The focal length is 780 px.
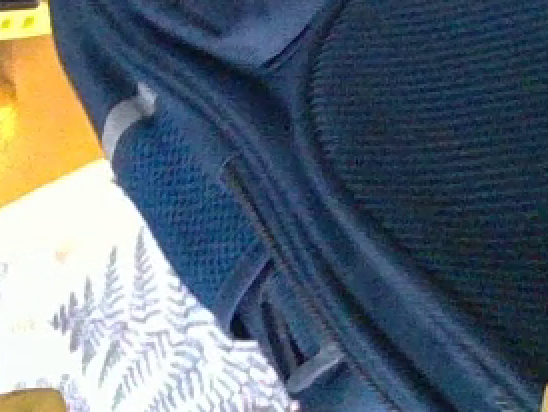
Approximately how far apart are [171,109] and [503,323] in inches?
4.75

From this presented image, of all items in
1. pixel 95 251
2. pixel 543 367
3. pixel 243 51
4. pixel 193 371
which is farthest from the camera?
pixel 95 251

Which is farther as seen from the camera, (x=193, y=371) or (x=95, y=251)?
(x=95, y=251)

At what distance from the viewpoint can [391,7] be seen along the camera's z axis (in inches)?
6.42

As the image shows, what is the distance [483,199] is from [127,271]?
0.825 ft

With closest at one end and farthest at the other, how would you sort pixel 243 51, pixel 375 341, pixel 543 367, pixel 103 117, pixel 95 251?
pixel 543 367
pixel 375 341
pixel 243 51
pixel 103 117
pixel 95 251

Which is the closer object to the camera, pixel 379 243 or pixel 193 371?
pixel 379 243

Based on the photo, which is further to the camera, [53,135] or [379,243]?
[53,135]

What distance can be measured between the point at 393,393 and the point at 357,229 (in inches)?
1.39

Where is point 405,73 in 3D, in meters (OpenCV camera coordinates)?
(0.026, -0.027, 0.154)

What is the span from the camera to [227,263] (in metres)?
0.24

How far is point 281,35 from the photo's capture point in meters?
0.19

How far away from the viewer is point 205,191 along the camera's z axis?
0.812 feet

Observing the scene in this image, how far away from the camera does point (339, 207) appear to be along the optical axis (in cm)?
14.8

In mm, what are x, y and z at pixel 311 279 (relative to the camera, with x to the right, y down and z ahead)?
(8, 15, 171)

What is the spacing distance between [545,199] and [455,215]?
1.6 centimetres

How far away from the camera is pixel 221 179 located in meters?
0.20

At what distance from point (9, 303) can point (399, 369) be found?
0.988 ft

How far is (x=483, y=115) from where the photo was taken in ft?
0.47

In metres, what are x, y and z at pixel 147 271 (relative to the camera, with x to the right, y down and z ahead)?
(-0.057, 0.028, 0.357)

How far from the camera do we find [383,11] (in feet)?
0.54

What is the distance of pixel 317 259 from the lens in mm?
171

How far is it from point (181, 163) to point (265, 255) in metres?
0.05
